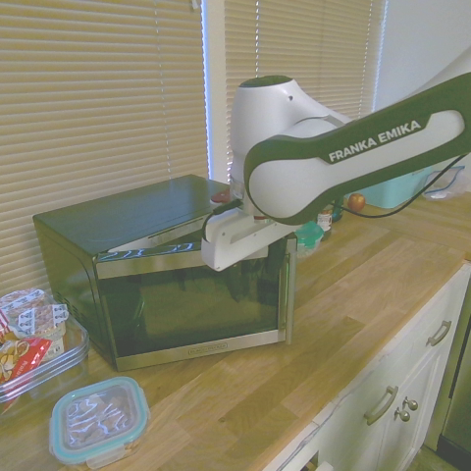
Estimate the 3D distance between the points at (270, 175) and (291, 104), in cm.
12.4
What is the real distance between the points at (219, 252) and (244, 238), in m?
0.049
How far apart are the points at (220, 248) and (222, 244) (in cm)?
0.6
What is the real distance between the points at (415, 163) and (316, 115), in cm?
16.1
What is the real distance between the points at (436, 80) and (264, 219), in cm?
29.8
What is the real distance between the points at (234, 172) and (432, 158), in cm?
27.6
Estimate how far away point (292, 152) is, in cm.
39.4
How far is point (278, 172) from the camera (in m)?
0.402
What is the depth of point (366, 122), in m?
0.355
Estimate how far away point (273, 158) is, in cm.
40.3
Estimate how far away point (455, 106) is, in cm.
31.7
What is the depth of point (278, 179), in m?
0.404
